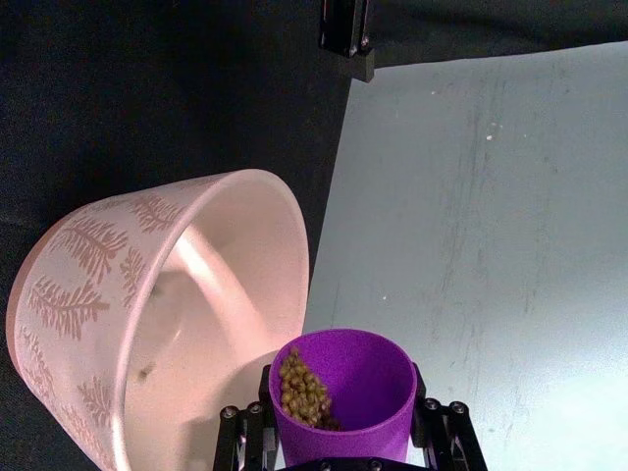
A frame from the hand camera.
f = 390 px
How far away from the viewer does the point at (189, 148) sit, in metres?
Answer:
About 0.234 m.
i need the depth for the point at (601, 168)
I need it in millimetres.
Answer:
About 642 mm.
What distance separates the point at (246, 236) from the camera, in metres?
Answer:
About 0.205 m.
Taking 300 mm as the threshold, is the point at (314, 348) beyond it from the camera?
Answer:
No.
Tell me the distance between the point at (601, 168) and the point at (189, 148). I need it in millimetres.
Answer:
About 695 mm.
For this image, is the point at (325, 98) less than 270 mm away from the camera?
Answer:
No.
